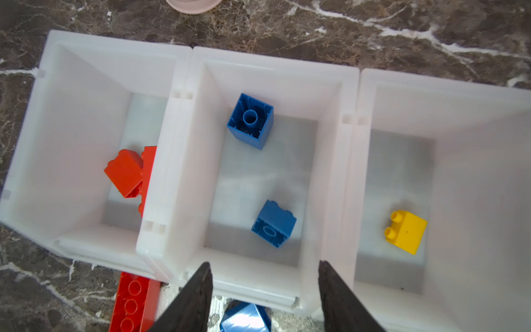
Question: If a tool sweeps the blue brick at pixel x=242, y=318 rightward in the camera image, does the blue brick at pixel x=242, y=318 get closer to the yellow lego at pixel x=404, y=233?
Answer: yes

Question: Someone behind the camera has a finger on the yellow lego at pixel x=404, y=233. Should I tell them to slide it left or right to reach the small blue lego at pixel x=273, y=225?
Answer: left

